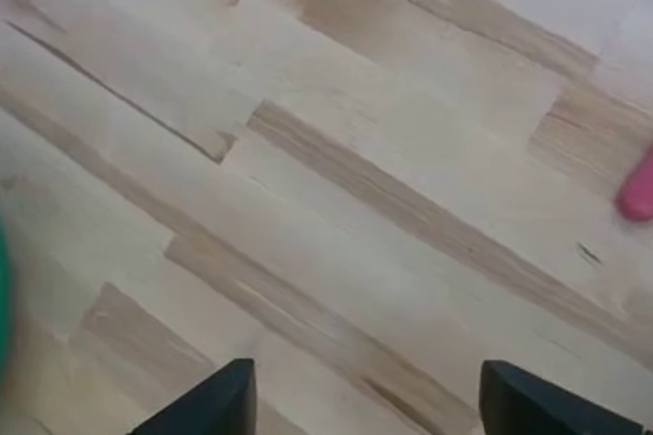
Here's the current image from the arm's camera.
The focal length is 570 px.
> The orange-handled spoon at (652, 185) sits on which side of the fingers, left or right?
right
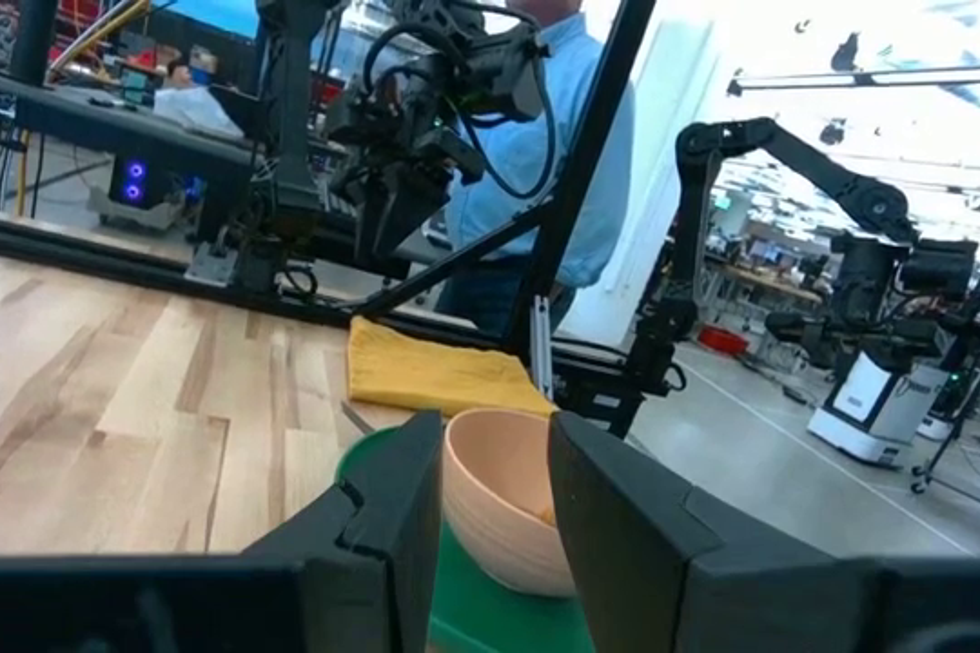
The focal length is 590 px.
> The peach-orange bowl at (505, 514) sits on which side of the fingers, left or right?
right
